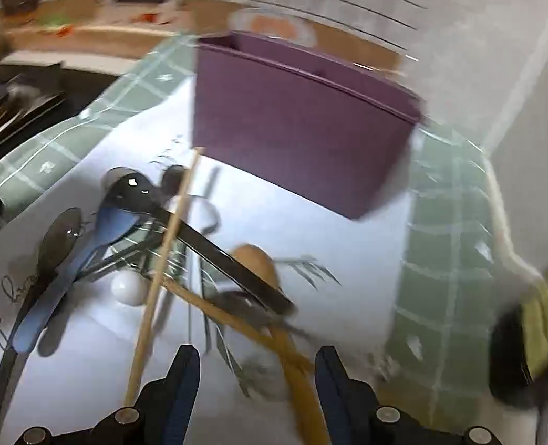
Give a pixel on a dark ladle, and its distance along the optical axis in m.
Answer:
(133, 194), 0.215 m

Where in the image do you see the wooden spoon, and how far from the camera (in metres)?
(299,390), 0.163 metres

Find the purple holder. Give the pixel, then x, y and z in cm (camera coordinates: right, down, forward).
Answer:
(296, 133), at (1.8, -6.9, 24.5)

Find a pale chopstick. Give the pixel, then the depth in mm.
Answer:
(160, 269), 185 mm

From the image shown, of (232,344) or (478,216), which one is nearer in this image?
(232,344)

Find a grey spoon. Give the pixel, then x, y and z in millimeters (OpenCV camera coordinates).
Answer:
(62, 241), at (-140, 8, 183)

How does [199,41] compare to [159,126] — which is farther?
[159,126]

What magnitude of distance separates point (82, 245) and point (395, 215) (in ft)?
0.862

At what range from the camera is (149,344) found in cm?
16.5

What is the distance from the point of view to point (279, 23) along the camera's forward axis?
1.167 feet

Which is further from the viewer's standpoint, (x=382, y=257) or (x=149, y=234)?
(x=382, y=257)

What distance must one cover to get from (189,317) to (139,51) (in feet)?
1.464

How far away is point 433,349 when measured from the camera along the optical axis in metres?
0.199

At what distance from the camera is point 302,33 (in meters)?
0.355

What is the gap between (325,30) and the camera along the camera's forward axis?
344 millimetres

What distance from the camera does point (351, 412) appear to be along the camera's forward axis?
7.0 centimetres

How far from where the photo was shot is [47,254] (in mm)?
176

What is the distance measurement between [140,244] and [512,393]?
0.966 feet

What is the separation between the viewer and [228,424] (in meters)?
0.144

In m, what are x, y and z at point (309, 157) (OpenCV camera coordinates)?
(0.028, -0.052, 0.255)

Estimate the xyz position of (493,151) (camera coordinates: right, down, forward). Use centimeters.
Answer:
(27.2, -9.9, 33.0)

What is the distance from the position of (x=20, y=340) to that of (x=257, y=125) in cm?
22.5
